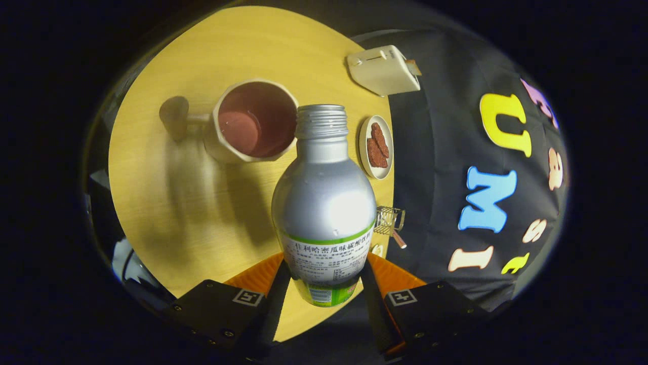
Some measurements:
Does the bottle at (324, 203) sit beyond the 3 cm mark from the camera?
yes
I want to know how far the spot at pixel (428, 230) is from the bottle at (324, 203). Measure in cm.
80.2 cm
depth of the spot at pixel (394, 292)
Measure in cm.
7.1 cm
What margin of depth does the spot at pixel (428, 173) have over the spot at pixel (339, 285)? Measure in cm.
53.9 cm
